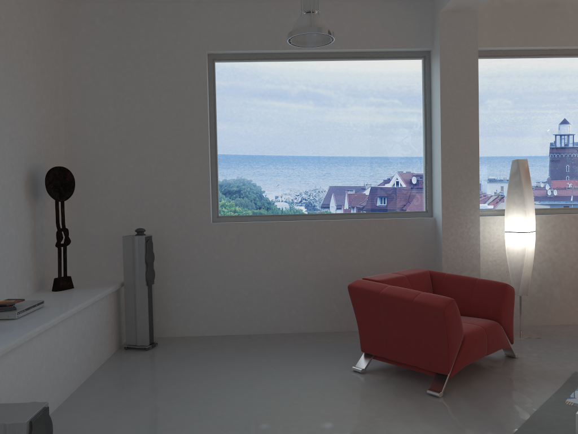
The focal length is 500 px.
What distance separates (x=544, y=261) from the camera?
544cm

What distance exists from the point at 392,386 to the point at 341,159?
2537mm

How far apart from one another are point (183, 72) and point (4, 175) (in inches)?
81.3

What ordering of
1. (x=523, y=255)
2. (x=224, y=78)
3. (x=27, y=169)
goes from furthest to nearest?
(x=224, y=78)
(x=523, y=255)
(x=27, y=169)

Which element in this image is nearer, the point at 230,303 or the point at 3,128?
the point at 3,128

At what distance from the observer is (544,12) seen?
5.35 meters

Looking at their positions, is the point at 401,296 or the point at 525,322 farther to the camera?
the point at 525,322

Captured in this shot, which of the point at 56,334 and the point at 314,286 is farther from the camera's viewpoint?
the point at 314,286

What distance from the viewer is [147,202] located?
5270mm

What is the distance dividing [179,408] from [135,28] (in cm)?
381

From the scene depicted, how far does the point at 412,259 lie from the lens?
5.38 m

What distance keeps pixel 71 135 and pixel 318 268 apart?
2.94m

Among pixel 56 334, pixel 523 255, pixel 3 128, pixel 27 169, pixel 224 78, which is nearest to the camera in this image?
pixel 56 334

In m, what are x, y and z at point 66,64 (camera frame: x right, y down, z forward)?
(-2.31, -1.58, 5.20)

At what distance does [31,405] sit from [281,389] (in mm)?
1751

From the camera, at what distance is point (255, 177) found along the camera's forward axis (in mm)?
5428

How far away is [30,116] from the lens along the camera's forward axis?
4.50m

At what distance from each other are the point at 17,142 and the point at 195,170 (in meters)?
1.67

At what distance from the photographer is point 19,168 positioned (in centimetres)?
428

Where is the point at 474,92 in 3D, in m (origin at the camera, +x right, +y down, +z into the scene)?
(1.91, -1.28, 5.15)

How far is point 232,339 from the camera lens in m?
5.16

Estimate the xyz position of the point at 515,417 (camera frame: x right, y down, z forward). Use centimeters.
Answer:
(145, 128, 321)
